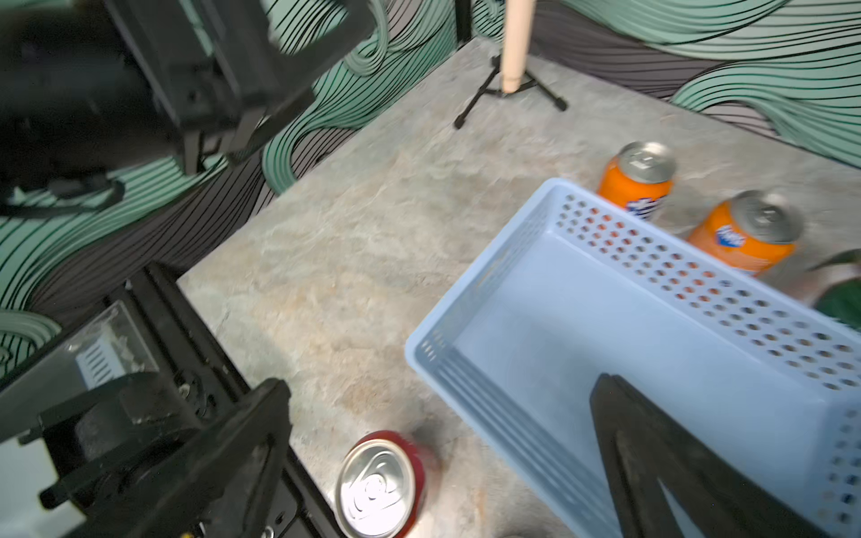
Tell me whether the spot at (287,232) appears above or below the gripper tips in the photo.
Above.

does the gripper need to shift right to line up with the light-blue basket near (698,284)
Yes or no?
Yes.

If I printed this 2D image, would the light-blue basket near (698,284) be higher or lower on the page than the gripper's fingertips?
Higher.

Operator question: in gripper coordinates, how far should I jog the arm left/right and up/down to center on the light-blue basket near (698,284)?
Right by 261 millimetres, down by 63 millimetres.

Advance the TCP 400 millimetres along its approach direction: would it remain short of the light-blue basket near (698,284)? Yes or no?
No.

